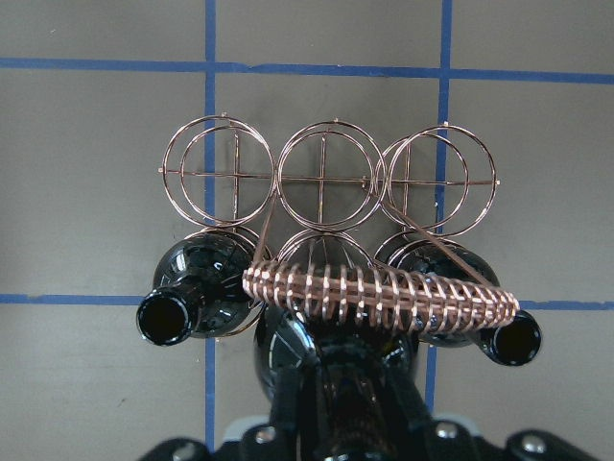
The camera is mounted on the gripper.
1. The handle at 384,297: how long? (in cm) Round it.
9 cm
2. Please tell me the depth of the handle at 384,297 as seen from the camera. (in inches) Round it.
6 in
